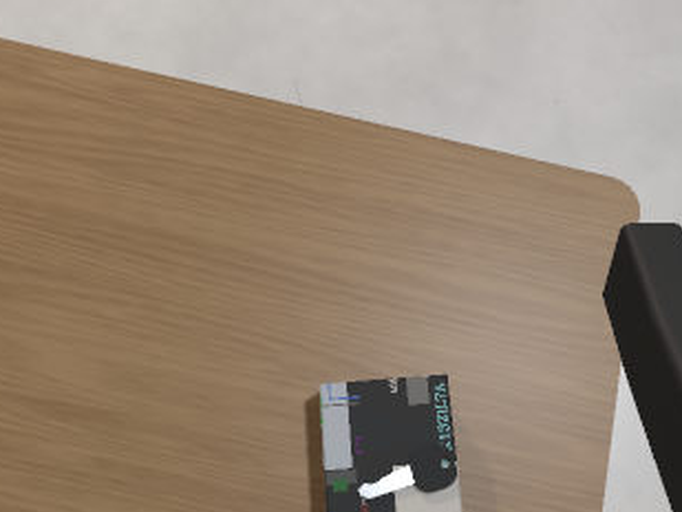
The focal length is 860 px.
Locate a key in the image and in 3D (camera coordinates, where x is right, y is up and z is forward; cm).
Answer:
(418, 473), at (3.2, -8.8, 35.6)

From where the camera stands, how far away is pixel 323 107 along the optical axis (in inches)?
17.06

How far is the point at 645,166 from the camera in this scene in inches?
16.78

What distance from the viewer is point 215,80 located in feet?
1.433

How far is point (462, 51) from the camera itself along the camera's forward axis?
17.43 inches

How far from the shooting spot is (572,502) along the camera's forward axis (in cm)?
38.3

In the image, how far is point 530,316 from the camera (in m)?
0.405

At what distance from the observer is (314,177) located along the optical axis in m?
0.423
